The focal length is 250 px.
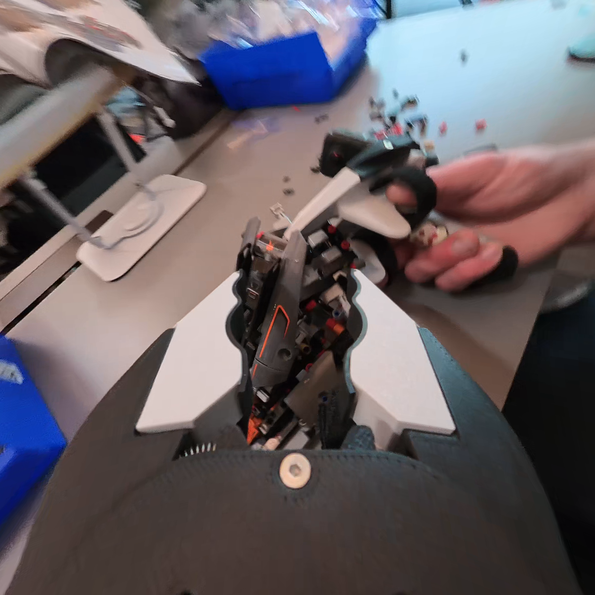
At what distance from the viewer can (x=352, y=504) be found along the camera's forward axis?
1.76 inches

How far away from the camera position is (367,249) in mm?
199

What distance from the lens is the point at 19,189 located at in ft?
2.873

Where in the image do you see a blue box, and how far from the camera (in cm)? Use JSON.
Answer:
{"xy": [22, 402], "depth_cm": 26.3}

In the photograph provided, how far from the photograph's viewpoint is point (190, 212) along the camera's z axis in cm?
41.5

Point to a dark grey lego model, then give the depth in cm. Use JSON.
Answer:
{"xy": [276, 325], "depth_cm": 15.3}

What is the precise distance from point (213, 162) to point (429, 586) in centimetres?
56.9

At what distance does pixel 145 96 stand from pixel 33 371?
0.542 m

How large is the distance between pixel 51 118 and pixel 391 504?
446 millimetres

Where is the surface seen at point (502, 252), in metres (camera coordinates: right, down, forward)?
(0.136, -0.030, 0.166)

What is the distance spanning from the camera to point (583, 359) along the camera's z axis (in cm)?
25.7

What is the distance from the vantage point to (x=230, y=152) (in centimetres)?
48.2

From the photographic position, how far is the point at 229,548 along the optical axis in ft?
0.131

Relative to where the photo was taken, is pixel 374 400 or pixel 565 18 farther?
pixel 565 18

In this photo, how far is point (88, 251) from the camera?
438mm

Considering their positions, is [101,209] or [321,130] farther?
[101,209]

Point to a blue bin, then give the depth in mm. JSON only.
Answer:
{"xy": [274, 70], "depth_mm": 453}

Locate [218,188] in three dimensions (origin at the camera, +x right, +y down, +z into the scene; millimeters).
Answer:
(-136, -186, 427)

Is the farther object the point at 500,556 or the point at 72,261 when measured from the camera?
the point at 72,261

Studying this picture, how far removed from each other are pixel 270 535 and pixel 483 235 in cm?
20.9
